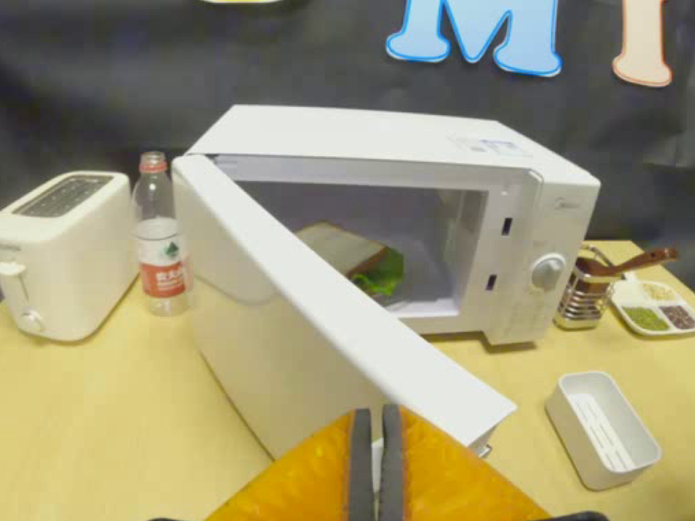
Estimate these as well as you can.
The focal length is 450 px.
Input: depth check: the table at pixel (40, 453) beyond the small metal holder at pixel (584, 295)? Answer yes or no.
Output: No
Input: Of the white microwave at pixel (437, 165) and the point at (224, 285), which sits deeper in the scene?
Output: The white microwave at pixel (437, 165)
Input: Find the distance between the point at (28, 257) and the camera. Roughly is fine.
Output: 405 mm
Input: Along the viewing direction, how far away is the point at (200, 117)? Roughly is fine.
Output: 688 mm
Input: Report the depth value at the point at (691, 476). Roughly is fine.
Output: 327 mm
Input: Based on this photo, what's the distance between the small metal holder at pixel (584, 295) and the empty white tray at pixel (602, 425)? Roughly is fine.
Output: 233 mm
Input: Need the closer of the point at (252, 54) and the empty white tray at pixel (602, 425) to the camera.
Output: The empty white tray at pixel (602, 425)
Input: Which is closest to the camera between the point at (529, 71) and the white toaster at pixel (56, 251)?
Output: The white toaster at pixel (56, 251)
